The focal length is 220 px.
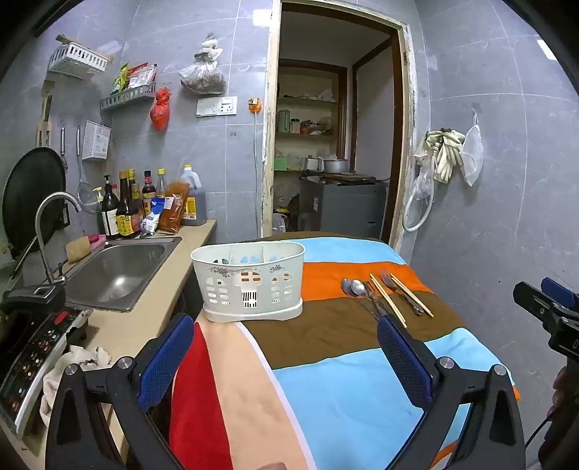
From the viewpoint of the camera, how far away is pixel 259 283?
13.60 inches

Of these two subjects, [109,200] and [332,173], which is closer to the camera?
[109,200]

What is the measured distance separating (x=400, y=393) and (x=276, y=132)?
2239mm

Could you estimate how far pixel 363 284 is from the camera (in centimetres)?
49.9

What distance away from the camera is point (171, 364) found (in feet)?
0.260

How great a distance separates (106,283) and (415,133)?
154.0cm

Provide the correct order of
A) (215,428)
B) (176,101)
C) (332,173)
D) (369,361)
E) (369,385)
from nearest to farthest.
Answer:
(215,428), (369,385), (369,361), (176,101), (332,173)

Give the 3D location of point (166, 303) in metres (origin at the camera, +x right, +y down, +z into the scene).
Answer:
(-0.246, 0.106, 0.402)

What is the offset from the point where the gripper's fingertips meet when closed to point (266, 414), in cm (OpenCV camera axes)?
(-2.3, 15.8, 8.2)

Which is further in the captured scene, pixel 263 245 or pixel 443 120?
pixel 443 120

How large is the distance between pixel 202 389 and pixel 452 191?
1.146m

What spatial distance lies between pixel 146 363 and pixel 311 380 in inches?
10.04

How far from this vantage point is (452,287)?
82.5 centimetres

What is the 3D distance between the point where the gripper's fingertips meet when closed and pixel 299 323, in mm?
267

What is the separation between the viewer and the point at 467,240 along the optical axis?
2.396ft

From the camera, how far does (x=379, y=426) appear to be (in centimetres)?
18.8

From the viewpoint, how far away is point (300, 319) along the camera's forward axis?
0.392 metres

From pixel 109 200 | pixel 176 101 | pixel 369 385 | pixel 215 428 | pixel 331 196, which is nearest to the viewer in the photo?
pixel 215 428

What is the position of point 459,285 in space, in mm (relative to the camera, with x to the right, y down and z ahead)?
(791, 155, 784)

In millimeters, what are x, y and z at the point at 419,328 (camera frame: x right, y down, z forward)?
(253, 145, 348)

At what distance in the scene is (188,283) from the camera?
56.0 centimetres

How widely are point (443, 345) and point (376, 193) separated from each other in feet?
4.267

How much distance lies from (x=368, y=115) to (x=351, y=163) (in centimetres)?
54.2

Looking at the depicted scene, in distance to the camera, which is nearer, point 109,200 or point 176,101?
point 109,200

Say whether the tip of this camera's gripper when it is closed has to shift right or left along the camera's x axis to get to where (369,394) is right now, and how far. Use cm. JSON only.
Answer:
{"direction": "right", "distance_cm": 11.0}

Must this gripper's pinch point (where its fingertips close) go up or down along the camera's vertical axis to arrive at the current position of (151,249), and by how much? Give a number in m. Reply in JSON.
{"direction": "up", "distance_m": 0.043}

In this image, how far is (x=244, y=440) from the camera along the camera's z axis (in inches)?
7.03
